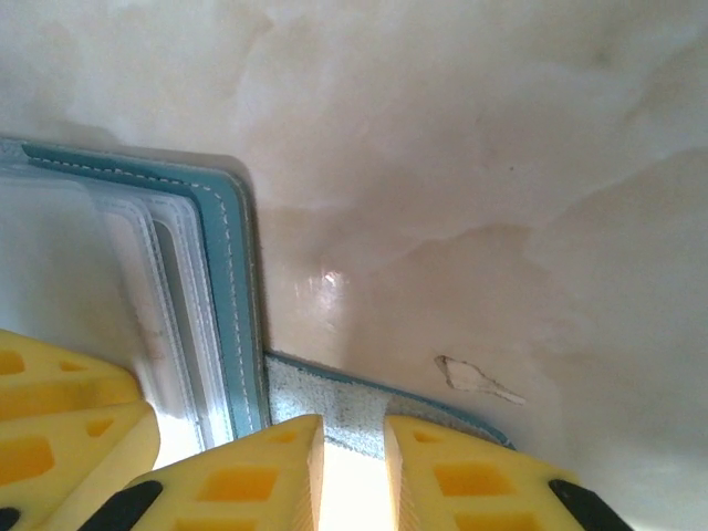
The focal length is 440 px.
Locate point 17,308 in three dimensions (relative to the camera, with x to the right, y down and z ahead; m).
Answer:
(-0.087, 0.010, 0.111)

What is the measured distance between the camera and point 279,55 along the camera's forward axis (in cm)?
6.6

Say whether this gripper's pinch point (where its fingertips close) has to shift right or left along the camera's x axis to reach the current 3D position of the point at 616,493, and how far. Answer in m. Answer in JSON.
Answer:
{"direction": "right", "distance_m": 0.047}

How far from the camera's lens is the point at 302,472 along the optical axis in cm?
6.6

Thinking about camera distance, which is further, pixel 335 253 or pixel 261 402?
pixel 261 402

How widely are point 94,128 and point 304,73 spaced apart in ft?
0.167

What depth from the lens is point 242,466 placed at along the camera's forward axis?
7.0 centimetres

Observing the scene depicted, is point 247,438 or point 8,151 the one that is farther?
point 8,151

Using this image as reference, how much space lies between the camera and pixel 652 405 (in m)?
0.068

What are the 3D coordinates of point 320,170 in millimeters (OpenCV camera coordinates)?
(-6, -16, 72)

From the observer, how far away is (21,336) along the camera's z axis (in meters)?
0.104

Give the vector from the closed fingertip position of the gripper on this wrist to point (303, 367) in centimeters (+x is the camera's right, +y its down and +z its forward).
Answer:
(-1.2, -1.4, 0.1)

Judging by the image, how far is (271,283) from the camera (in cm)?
8.8

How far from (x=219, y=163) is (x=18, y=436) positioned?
0.203 ft

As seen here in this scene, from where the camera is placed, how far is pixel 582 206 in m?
0.059

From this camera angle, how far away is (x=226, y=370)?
0.314ft

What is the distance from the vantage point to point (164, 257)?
8.3cm

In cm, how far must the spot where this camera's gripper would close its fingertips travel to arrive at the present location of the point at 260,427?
2.4

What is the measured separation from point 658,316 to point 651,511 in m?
0.041

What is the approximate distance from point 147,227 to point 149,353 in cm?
3.2

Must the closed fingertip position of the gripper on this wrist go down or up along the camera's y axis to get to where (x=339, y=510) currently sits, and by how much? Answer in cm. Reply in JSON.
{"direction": "down", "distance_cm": 2.9}

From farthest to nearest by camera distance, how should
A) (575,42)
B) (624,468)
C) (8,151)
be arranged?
(8,151)
(624,468)
(575,42)

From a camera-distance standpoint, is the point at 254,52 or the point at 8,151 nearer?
the point at 254,52

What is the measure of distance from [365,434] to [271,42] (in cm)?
7.9

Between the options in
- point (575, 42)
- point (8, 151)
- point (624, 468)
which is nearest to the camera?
point (575, 42)

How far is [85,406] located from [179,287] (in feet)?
0.139

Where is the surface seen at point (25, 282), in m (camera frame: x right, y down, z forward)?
(-0.079, 0.003, 0.103)
